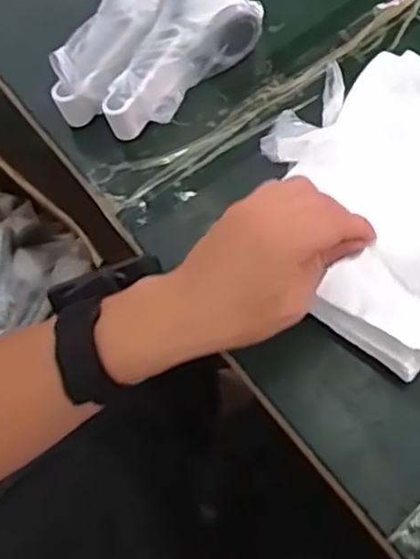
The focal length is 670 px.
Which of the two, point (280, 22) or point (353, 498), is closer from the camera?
point (353, 498)

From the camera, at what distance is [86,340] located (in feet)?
1.285

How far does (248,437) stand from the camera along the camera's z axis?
109.6 centimetres

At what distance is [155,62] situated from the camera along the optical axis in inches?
21.08

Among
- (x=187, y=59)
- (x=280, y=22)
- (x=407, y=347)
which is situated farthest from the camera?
(x=280, y=22)

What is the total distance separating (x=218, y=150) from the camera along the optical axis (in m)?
0.548

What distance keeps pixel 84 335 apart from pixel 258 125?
0.818ft

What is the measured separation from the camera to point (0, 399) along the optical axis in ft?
1.307

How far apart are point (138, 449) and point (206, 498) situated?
1.450ft

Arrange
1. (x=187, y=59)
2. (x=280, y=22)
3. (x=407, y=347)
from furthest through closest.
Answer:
(x=280, y=22) > (x=187, y=59) > (x=407, y=347)

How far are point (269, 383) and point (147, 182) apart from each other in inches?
7.49

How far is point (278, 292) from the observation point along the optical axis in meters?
0.364

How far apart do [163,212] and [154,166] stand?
4.7cm

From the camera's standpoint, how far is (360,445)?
0.446 metres

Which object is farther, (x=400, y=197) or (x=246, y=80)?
(x=246, y=80)

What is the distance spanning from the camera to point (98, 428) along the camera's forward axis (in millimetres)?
657

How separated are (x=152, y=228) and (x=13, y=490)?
0.281m

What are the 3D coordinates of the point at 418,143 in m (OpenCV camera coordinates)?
(0.156, -0.101, 0.475)

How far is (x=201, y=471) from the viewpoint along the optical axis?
3.581 feet

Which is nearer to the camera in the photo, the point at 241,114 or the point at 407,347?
the point at 407,347

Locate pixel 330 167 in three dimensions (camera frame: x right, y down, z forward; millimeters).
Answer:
(87, -81, 468)

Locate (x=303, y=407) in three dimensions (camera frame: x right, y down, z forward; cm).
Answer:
(6.4, 8.3, 45.9)

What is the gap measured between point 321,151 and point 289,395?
170mm
